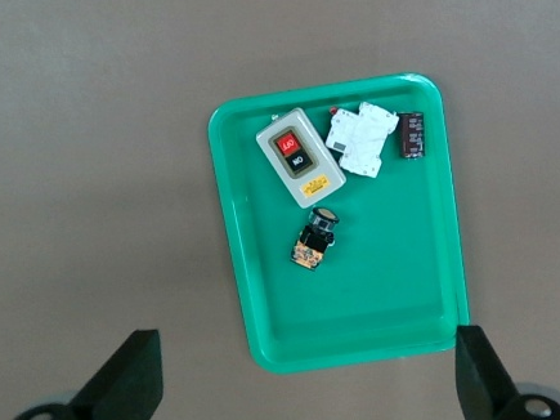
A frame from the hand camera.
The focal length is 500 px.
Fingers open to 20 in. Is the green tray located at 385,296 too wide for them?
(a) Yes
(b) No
b
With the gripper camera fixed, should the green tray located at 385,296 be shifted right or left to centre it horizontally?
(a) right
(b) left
b
